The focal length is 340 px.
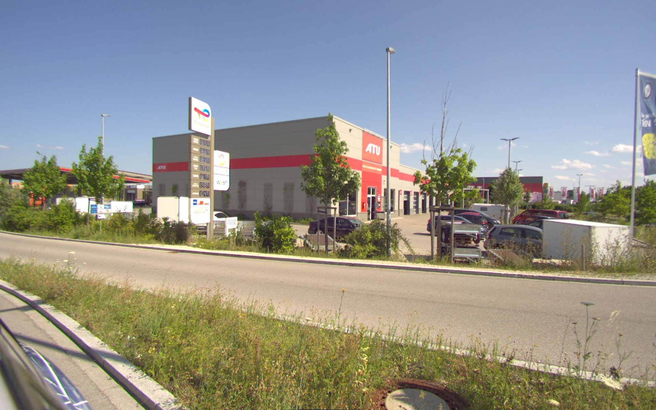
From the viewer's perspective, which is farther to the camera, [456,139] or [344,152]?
[344,152]

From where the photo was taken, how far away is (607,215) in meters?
48.5

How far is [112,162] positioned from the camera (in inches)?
777

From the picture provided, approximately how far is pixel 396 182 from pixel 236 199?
65.7 feet

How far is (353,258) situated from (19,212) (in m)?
24.8

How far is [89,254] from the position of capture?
39.6ft

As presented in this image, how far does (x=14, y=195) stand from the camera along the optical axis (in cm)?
2559

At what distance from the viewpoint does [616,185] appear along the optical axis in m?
39.1

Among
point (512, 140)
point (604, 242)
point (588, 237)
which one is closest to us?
point (588, 237)

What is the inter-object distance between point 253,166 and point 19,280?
27191mm

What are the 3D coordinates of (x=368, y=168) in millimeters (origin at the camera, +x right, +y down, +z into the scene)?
(4765, -3576, 35368)

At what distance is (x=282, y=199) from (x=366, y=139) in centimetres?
1056

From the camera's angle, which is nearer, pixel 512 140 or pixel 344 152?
pixel 344 152

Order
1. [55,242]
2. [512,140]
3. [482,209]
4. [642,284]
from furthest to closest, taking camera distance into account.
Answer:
[482,209] > [512,140] > [55,242] > [642,284]

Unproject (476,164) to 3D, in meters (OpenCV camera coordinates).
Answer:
(4.84, -1.21, 10.77)

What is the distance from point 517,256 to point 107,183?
21.1 m

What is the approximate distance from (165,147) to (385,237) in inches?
1412

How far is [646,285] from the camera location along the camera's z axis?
6490mm

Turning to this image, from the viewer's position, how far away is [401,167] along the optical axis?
4762 cm

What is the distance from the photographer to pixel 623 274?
748 centimetres

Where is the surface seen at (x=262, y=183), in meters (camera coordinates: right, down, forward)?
(-5.79, -1.89, 32.51)

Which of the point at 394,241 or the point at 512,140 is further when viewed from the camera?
the point at 512,140

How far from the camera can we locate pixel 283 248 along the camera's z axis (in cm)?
1289
